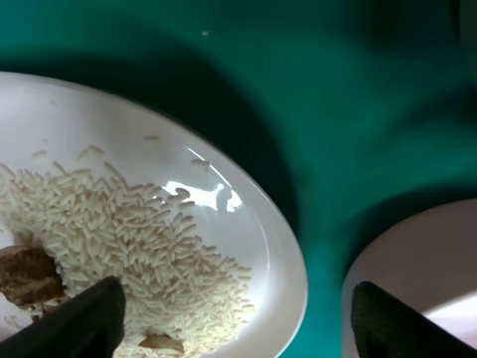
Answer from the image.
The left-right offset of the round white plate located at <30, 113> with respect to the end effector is 7 cm left.
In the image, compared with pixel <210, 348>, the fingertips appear higher.
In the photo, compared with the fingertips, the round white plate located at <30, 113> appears higher.
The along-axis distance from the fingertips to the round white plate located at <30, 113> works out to 3 cm.
